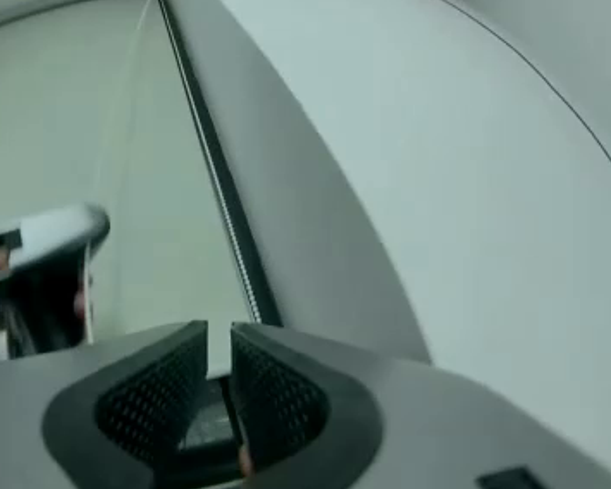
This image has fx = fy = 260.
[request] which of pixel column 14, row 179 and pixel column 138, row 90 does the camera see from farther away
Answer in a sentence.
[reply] In terms of distance to the camera, between pixel column 14, row 179 and pixel column 138, row 90 the larger belongs to pixel column 138, row 90.
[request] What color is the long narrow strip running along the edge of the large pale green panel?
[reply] The strip is mostly black, with a light dotted line along it.
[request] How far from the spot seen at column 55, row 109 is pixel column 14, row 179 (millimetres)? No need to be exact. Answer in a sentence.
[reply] The distance of pixel column 14, row 179 from the spot seen at column 55, row 109 is about 180 millimeters.
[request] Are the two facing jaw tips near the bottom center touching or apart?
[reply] They are apart, with a narrow gap between them.
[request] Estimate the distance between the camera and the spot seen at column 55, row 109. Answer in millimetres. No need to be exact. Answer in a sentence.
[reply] The spot seen at column 55, row 109 appears at a camera distance of 301 millimeters.
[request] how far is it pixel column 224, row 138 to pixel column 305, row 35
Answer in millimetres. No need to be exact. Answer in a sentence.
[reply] The estimated distance from pixel column 305, row 35 to pixel column 224, row 138 is 211 millimeters.
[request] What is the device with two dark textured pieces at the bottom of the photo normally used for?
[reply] It is normally used for gripping and holding objects.
